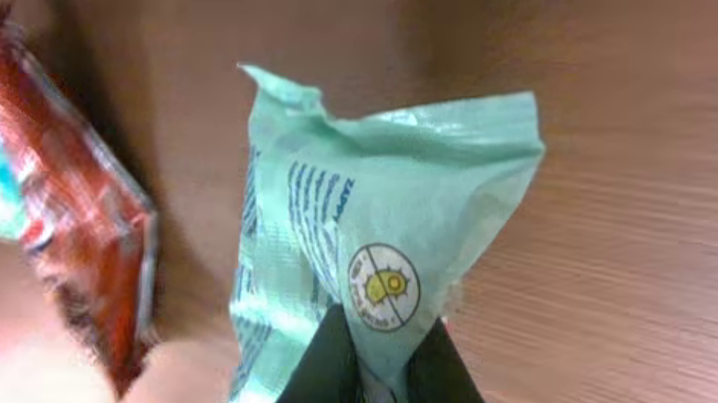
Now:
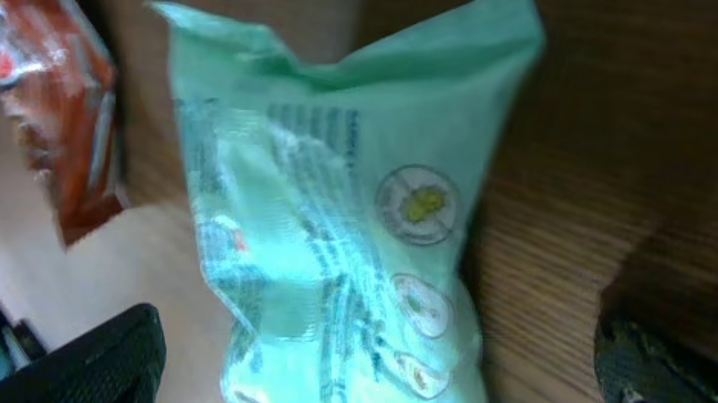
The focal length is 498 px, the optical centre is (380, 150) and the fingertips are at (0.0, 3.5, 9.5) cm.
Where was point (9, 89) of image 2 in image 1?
[42, 250]
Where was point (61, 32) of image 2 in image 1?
[97, 188]
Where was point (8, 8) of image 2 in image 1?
[47, 174]
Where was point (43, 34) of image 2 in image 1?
[79, 192]
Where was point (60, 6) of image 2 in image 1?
[98, 165]
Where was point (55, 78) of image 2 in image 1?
[88, 231]
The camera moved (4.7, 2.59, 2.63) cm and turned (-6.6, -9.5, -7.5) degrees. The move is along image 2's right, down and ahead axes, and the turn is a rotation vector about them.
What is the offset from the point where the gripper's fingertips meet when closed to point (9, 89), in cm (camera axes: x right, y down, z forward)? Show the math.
Match in image 1: (42, 250)
Lens distortion: small
Corrected for the turn = (42, 250) rotated by (6.6, 9.5, 7.5) degrees = (149, 150)
Disparity in x = 149 - 9 = 140 px
Pixels from centre = 149 - 380 = -231 px
Depth = (focal length * move right - pixels from centre * move ahead) / disparity = (498 * 4.7 - (-231) * 2.63) / 140 = (2340.6 - (-607.53)) / 140 = 2948.13 / 140 = 21.1 cm
Right of the camera: about -15.9 cm
Down from the camera: about -2.6 cm
Offset = (right, down, depth) - fingertips = (-15.9, -2.6, 21.1) - (0.0, 3.5, 9.5) = (-15.9, -6.1, 11.6) cm
Would closing now pinch that exact spot? no
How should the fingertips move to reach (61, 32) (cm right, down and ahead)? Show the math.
Match in image 1: (97, 188)
Lens distortion: small
Corrected for the turn = (97, 188) rotated by (6.6, 9.5, 7.5) degrees = (198, 100)
Disparity in x = 198 - 61 = 137 px
Pixels from centre = 198 - 380 = -182 px
Depth = (focal length * move right - pixels from centre * move ahead) / disparity = (498 * 4.7 - (-182) * 2.63) / 137 = (2340.6 - (-478.66)) / 137 = 2819.26 / 137 = 20.6 cm
Right of the camera: about -13.4 cm
Down from the camera: about -4.9 cm
Offset = (right, down, depth) - fingertips = (-13.4, -4.9, 20.6) - (0.0, 3.5, 9.5) = (-13.4, -8.4, 11.1) cm
Would closing now pinch that exact spot? no
